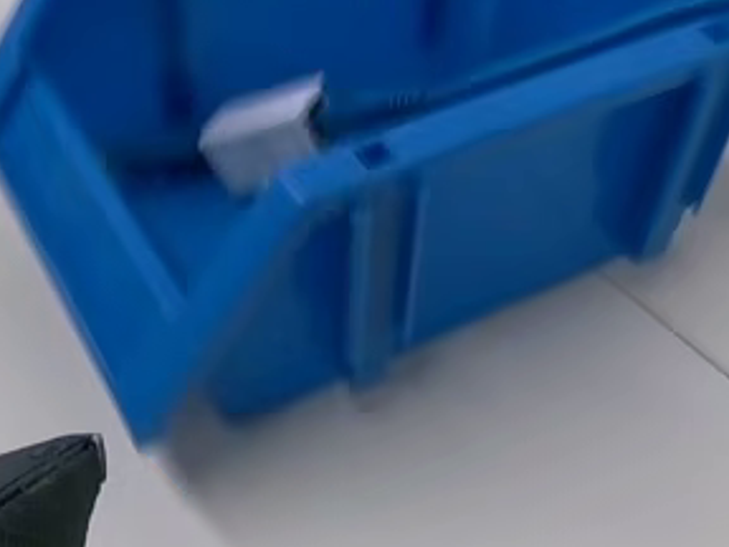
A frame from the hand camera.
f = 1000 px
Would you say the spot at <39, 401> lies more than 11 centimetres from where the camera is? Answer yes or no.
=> Yes
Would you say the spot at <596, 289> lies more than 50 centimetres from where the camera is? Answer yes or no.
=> No
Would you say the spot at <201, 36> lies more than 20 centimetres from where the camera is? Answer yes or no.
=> Yes
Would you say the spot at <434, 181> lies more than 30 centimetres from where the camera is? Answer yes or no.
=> No
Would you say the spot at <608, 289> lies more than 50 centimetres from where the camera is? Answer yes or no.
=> No
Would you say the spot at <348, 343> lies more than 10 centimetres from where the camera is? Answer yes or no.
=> Yes
